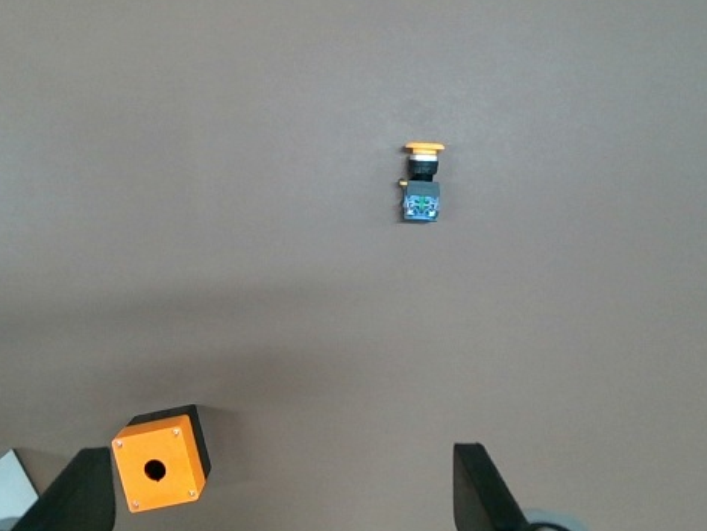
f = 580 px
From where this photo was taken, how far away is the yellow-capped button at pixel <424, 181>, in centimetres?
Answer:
About 57.4 cm.
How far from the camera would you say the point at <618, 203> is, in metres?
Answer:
About 0.606 m.
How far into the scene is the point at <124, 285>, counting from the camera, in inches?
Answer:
About 23.7 in.
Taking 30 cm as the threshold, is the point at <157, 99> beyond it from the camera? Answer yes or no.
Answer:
Yes.
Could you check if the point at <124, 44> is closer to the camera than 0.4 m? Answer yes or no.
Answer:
No.
